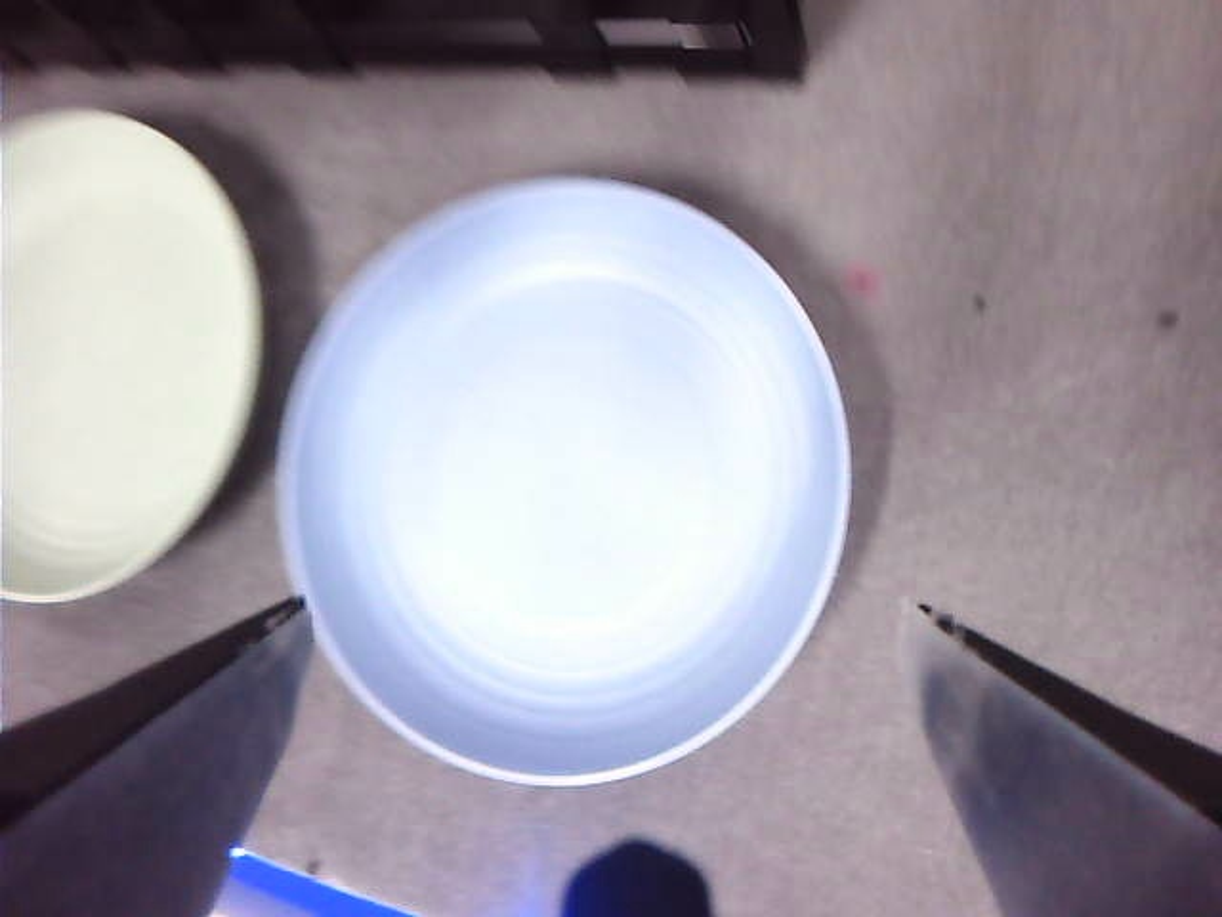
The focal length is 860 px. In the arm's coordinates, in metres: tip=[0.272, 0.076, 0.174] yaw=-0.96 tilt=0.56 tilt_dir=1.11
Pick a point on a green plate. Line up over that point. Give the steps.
Green plate: at (104, 354)
Where the gripper would land: (761, 589)
Gap right in the picture: about -0.279 m
Gap up in the picture: about 0.093 m
Picture right, in the arm's axes = (cos(yaw), sin(yaw)) = (cos(-0.96), sin(-0.96)) = (0.574, -0.819)
Picture up, in the arm's axes = (-sin(yaw), cos(yaw)) = (0.819, 0.574)
Move = gap right * picture right + gap up * picture up = -0.279 * (0.574, -0.819) + 0.093 * (0.819, 0.574) = (-0.084, 0.282) m
Target = tip + move = (0.272, 0.076) + (-0.084, 0.282) = (0.188, 0.358) m
Distance to move = sqrt((-0.084)^2 + 0.282^2) = 0.294 m
Lined up to begin with (within 0.02 m)? 0.294 >= 0.02, so no
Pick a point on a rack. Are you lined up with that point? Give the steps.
Rack: at (476, 37)
Where the gripper would land: (761, 589)
Gap right in the picture: about -0.098 m
Gap up in the picture: about 0.195 m
Picture right, in the arm's axes = (cos(yaw), sin(yaw)) = (cos(-0.96), sin(-0.96)) = (0.574, -0.819)
Picture up, in the arm's axes = (-sin(yaw), cos(yaw)) = (0.819, 0.574)
Move = gap right * picture right + gap up * picture up = -0.098 * (0.574, -0.819) + 0.195 * (0.819, 0.574) = (0.103, 0.192) m
Target = tip + move = (0.272, 0.076) + (0.103, 0.192) = (0.375, 0.268) m
Distance to move = sqrt(0.103^2 + 0.192^2) = 0.218 m
Lined up (within 0.02 m)? 0.218 >= 0.02, so no
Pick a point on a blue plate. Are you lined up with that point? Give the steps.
Blue plate: at (564, 480)
Where the gripper would land: (761, 589)
Gap right in the picture: about -0.070 m
Gap up in the picture: about 0.037 m
Picture right, in the arm's axes = (cos(yaw), sin(yaw)) = (cos(-0.96), sin(-0.96)) = (0.574, -0.819)
Picture up, in the arm's axes = (-sin(yaw), cos(yaw)) = (0.819, 0.574)
Move = gap right * picture right + gap up * picture up = -0.070 * (0.574, -0.819) + 0.037 * (0.819, 0.574) = (-0.010, 0.079) m
Target = tip + move = (0.272, 0.076) + (-0.010, 0.079) = (0.262, 0.155) m
Distance to move = sqrt((-0.010)^2 + 0.079^2) = 0.080 m
Lined up (within 0.02 m)? 0.080 >= 0.02, so no
